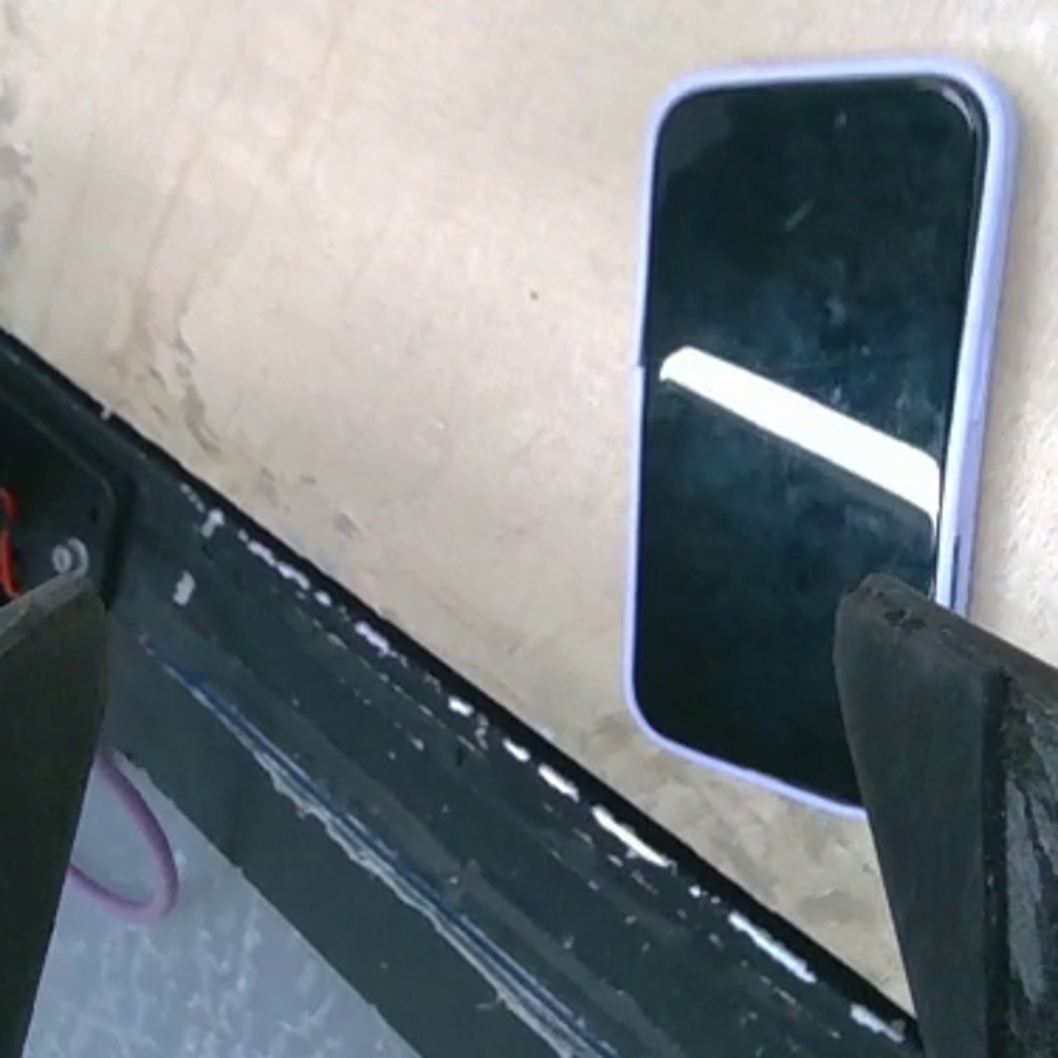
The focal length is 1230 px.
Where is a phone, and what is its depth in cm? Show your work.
Pixel: (825, 162)
Endpoints: (763, 782), (841, 64)
Size in pixels = √((841 - 763)² + (782 - 64)²) = 722 px
Real size ≈ 15.0 cm
Distance from the camera = focal length × real size / size in pixels = 1230 × 15.0 / 722 = 25.6 cm
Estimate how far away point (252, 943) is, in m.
0.410
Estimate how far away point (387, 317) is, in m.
0.337
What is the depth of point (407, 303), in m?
0.331
